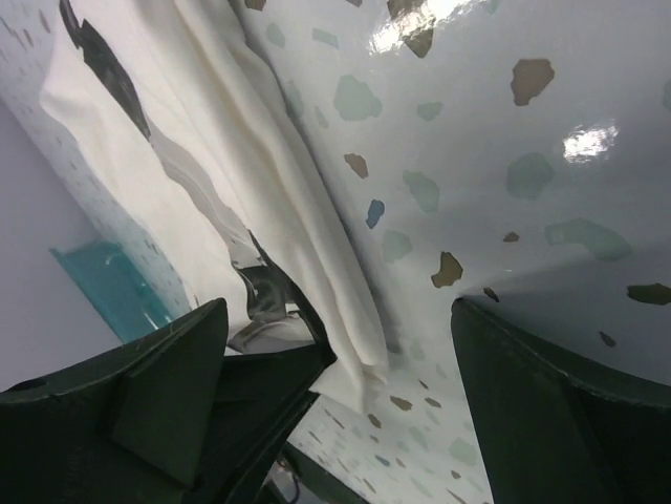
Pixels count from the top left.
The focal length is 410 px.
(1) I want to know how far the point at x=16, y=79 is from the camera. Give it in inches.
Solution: Close to 19.8 inches.
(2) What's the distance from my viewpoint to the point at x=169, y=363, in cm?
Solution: Approximately 9.9 centimetres.
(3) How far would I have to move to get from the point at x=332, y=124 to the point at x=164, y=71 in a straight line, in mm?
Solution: I get 61 millimetres.
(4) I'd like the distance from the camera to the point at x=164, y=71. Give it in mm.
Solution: It's about 141 millimetres away.
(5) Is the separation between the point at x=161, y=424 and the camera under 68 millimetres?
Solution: nope
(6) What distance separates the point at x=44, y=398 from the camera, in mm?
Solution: That's 60 millimetres.
